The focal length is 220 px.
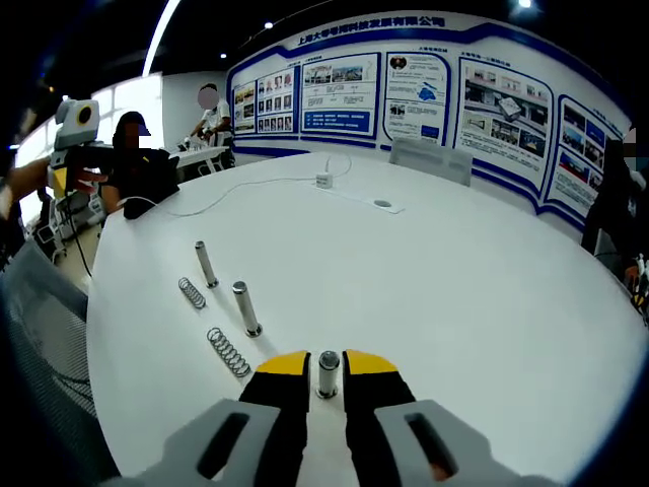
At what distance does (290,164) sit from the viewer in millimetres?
825

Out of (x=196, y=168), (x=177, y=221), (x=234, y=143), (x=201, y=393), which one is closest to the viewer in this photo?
(x=201, y=393)

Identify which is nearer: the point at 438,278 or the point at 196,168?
the point at 438,278

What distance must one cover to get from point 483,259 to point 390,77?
2.23 meters

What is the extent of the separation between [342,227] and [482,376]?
30.1 centimetres

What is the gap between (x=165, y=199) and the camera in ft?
1.69

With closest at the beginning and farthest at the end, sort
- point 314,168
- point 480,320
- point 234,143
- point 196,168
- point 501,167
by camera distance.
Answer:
point 480,320, point 314,168, point 501,167, point 196,168, point 234,143

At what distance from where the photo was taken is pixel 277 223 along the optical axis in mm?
367

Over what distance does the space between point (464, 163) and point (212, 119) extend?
2.81m

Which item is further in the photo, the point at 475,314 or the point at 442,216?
the point at 442,216

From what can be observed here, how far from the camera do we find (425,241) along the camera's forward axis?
1.095 feet

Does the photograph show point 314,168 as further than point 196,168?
No

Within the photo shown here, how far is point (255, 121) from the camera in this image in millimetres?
3184

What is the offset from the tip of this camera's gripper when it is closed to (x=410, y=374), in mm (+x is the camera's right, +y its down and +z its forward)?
(65, 42, 23)

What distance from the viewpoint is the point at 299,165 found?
80.3cm

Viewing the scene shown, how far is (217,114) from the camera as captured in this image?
80.01 inches

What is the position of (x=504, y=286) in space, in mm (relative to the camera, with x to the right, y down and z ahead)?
(265, 54, 238)

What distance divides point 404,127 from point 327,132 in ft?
3.36

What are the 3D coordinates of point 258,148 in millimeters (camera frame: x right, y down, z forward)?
(-1291, -1880, 3459)

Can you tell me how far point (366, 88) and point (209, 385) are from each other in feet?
8.41

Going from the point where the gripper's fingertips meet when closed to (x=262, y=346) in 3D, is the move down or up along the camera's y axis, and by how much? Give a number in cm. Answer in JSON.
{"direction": "down", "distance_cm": 2.3}

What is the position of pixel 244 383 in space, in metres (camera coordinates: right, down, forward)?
(-0.067, 0.105, 0.138)

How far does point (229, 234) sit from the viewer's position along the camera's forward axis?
0.33m

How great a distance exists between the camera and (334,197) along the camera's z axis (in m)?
0.49

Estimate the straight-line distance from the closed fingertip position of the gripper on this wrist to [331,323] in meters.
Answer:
0.07

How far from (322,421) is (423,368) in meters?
0.10

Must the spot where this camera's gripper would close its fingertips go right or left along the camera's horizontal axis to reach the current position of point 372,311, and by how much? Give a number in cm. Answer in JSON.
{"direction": "right", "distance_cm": 4.1}
